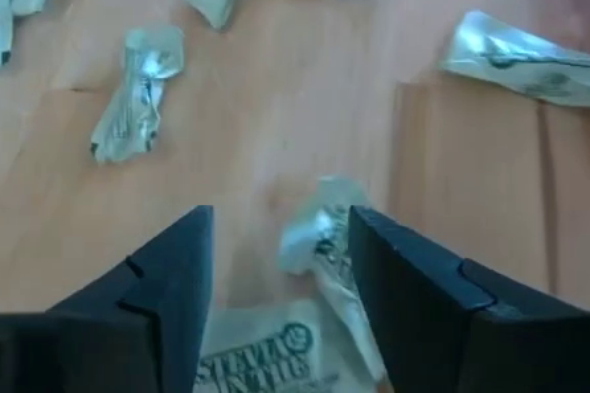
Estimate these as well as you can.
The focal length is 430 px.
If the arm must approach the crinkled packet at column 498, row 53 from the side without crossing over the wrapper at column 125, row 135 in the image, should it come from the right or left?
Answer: right
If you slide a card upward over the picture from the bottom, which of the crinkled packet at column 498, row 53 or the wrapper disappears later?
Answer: the crinkled packet
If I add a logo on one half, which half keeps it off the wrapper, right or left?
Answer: right
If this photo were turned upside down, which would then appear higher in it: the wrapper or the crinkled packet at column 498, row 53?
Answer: the wrapper
